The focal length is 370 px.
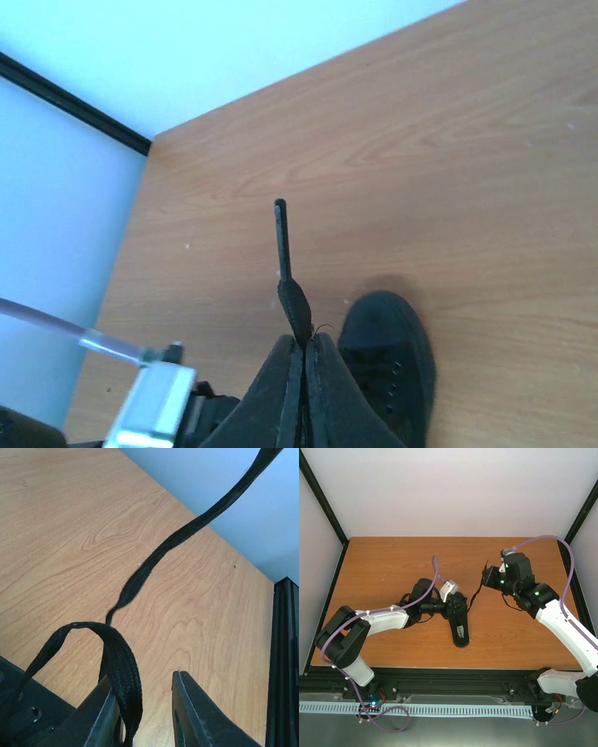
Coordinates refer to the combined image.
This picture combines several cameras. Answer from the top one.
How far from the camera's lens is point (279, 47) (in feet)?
1.825

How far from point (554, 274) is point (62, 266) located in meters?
0.772

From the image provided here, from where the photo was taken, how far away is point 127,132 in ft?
2.650

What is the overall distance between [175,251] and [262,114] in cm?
27.3

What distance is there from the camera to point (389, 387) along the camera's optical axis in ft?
0.958

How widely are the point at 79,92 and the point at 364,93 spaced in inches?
22.65

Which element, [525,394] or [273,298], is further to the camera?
[273,298]

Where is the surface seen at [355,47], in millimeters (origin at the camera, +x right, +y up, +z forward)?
(83, 262, 541)

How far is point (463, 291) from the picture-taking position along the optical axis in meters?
0.333

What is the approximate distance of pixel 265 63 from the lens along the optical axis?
0.590 metres

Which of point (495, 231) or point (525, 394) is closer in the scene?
point (525, 394)

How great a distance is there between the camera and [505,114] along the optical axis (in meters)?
0.370

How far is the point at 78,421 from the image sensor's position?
23.44 inches

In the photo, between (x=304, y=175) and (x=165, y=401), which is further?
(x=304, y=175)

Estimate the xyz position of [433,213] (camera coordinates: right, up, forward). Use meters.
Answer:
(0.137, 0.009, 0.376)

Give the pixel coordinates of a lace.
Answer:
(283, 245)

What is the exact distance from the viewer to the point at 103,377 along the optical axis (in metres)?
0.599

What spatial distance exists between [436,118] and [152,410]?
39.3 centimetres
